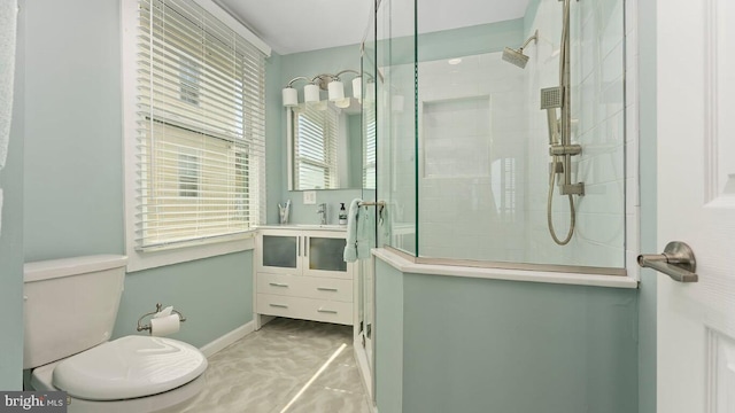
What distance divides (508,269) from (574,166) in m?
0.50

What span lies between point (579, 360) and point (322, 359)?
1577 millimetres

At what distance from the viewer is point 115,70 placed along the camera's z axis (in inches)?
64.1

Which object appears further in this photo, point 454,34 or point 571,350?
point 454,34

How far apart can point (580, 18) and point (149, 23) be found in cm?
209

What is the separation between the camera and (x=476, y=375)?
1.03 meters

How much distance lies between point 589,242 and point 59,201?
6.92 feet

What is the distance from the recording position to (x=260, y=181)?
2695mm

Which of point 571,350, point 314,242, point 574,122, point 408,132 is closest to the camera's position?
point 571,350

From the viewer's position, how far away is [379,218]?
65.5 inches

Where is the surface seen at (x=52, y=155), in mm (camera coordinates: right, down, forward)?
(-1349, -219, 1376)

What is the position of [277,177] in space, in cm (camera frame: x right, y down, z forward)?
(-82, -27, 294)

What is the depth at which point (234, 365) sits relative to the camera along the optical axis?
6.61 ft

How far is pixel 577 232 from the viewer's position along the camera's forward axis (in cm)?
116

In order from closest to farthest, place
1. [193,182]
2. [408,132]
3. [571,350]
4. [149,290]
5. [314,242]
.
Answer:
[571,350] → [408,132] → [149,290] → [193,182] → [314,242]

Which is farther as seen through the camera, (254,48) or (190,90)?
(254,48)

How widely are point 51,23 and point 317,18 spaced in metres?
1.58

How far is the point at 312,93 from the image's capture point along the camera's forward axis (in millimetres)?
2773

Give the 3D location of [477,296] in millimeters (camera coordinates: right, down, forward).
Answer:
(351, 288, 1029)

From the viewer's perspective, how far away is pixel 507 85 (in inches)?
63.2

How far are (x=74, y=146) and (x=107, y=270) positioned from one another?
590 millimetres

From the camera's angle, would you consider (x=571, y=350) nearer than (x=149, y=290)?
Yes

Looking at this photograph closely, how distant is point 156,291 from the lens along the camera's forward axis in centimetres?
180
